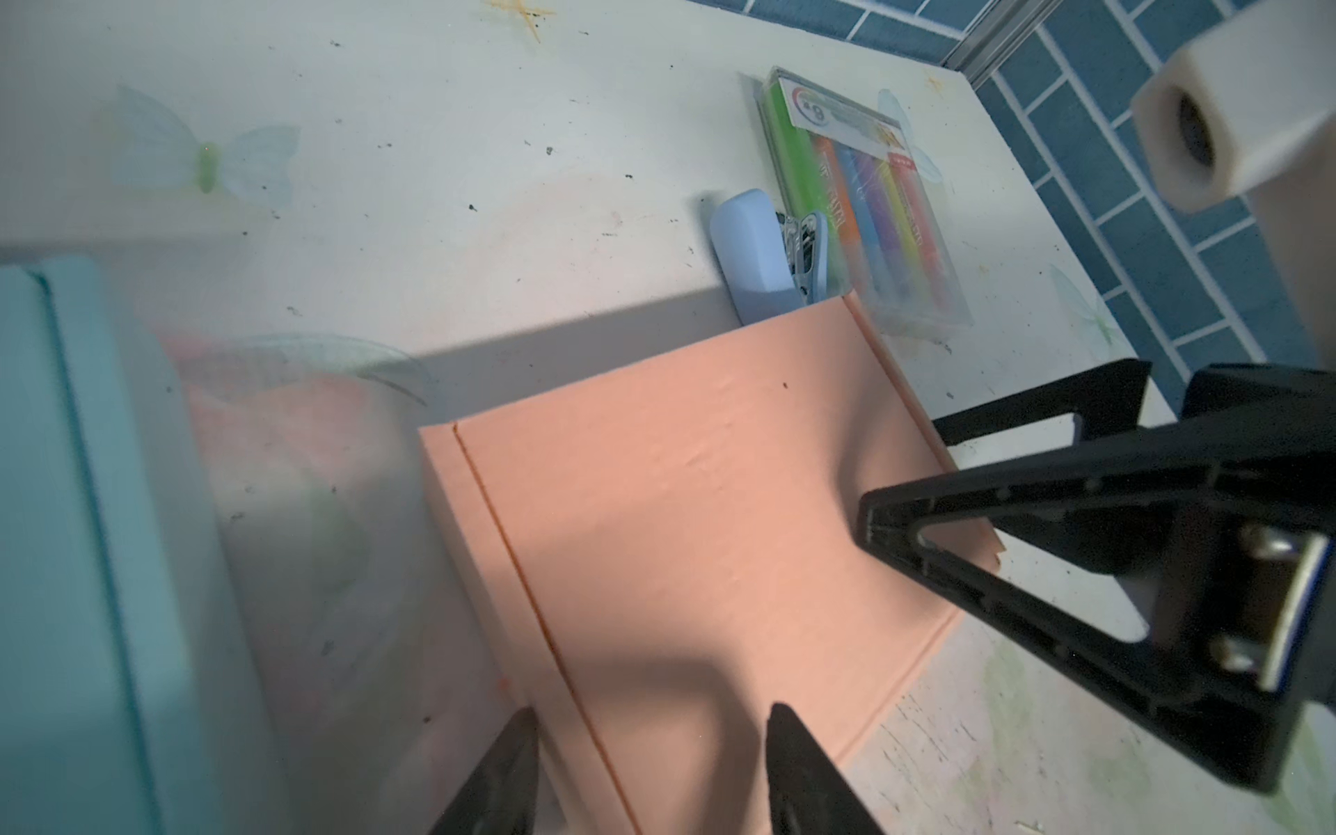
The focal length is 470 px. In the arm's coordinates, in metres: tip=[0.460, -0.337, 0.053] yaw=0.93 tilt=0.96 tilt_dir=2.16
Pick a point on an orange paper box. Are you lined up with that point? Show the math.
Orange paper box: at (642, 502)
Spot straight below the gripper: (646, 728)
Gap right in the image ≈ -0.002 m
Gap up in the image ≈ 0.042 m
Image right, in the arm's axes = (cos(yaw), sin(yaw)) = (cos(0.93), sin(0.93)) = (0.598, 0.802)
Image up, in the arm's axes = (-sin(yaw), cos(yaw)) = (-0.802, 0.598)
Move = gap right · image right + gap up · image up = -0.002 · (0.598, 0.802) + 0.042 · (-0.802, 0.598) = (-0.035, 0.024) m
Goal = tip + move = (0.460, -0.337) + (-0.035, 0.024) = (0.425, -0.313) m
Distance to move = √((-0.035)² + 0.024²) = 0.042 m
Lined up (within 0.02 m)? 0.042 ≥ 0.02, so no
